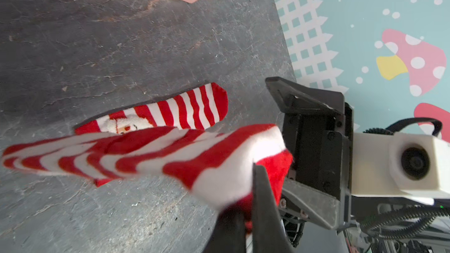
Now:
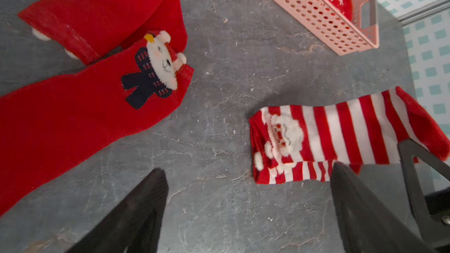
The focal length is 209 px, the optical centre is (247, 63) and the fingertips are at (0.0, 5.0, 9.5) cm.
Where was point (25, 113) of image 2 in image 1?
out of view
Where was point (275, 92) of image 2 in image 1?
[106, 76]
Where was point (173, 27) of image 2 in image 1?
out of view
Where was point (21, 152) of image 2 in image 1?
out of view
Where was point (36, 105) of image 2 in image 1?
out of view
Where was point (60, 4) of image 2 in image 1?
out of view
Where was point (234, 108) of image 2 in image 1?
[38, 123]
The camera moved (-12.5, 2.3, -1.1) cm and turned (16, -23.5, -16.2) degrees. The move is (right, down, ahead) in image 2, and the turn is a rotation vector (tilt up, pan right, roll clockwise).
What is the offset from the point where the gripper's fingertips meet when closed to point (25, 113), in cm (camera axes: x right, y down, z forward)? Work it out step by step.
Match in image 1: out of view, so can't triangulate
Depth by eye ≈ 18.1 cm
Right of the camera ≈ -19.3 cm
Down from the camera ≈ 4.0 cm
Offset = (right, down, depth) - fingertips = (-19.3, 4.0, 18.1) - (0.0, 5.0, 9.5) = (-19.3, -1.0, 8.6) cm
Between the fingers? no
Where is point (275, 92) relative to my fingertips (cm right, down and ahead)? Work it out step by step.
Match in image 1: (106, 76)
Lens distortion: small
Without the rotation = (106, 76) rotated by (-16, 23.5, 16.2) degrees = (199, 106)
Shift in x = 199 - 275 = -76 px
Pixels from centre = 199 - 247 = -48 px
Depth = (focal length × move right - pixels from centre × move ahead) / shift = (209 × (-12.5) - (-48) × (-1.1)) / (-76) = (-2612.5 - 52.8) / (-76) = -2665.3 / (-76) = 35.1 cm
Right of the camera ≈ 4.7 cm
Down from the camera ≈ 4.6 cm
Offset = (right, down, depth) - fingertips = (4.7, 4.6, 35.1) - (0.0, 5.0, 9.5) = (4.7, -0.4, 25.6) cm
Between the fingers? no
